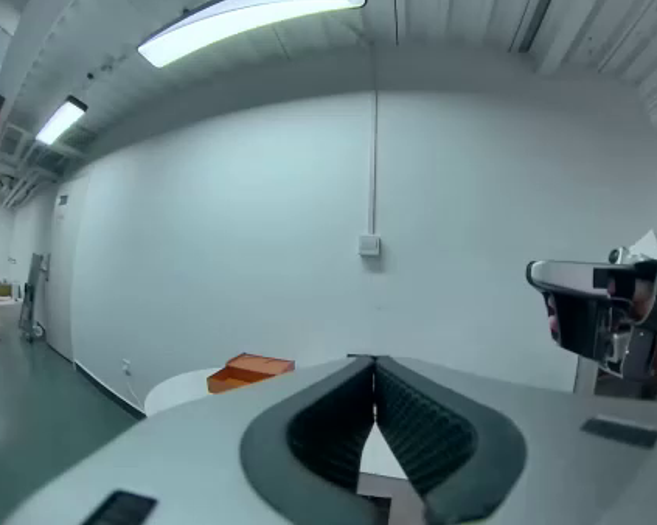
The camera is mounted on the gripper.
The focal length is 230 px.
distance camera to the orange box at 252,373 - 878 millimetres
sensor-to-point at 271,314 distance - 1138 millimetres
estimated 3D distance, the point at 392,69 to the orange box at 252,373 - 1666 millimetres
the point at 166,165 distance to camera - 1480 millimetres
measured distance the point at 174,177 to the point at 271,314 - 1164 millimetres
